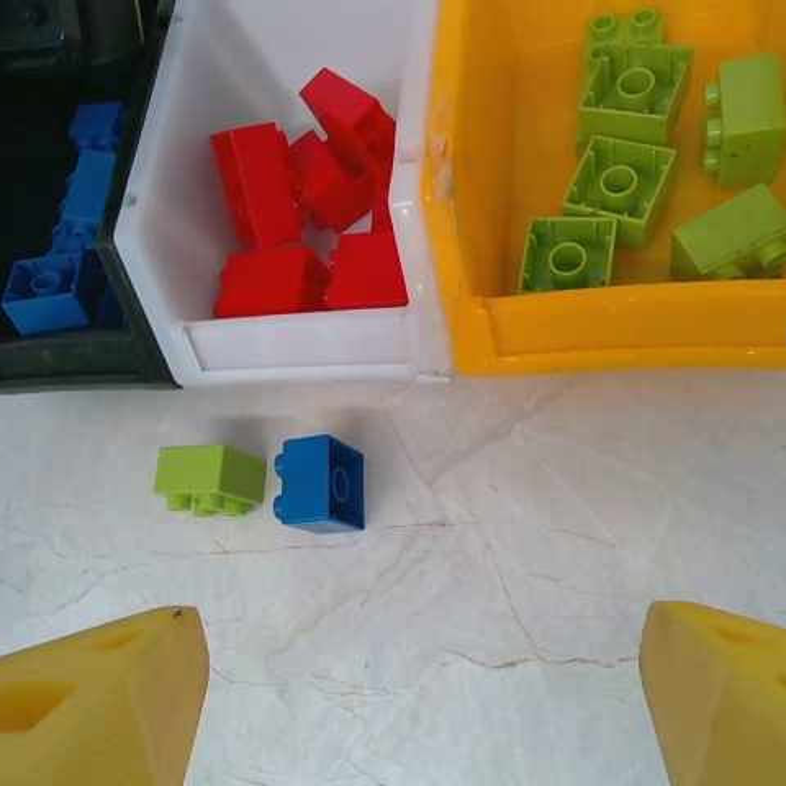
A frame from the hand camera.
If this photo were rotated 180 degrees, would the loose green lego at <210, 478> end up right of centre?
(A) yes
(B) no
(A)

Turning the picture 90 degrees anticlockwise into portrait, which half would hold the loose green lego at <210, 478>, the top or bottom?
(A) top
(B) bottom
(B)

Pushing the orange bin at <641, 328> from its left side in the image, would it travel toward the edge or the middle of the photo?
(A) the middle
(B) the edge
(B)

